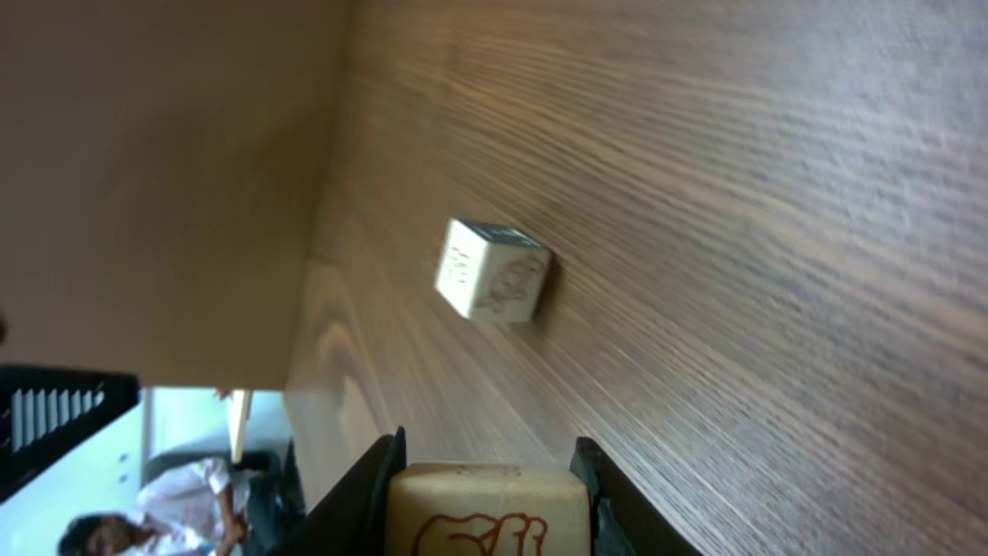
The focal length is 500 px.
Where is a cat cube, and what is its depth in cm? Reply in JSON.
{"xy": [496, 261], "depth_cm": 17.6}
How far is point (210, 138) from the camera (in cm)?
47.2
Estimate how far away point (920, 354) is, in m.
0.093
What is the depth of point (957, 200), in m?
0.090
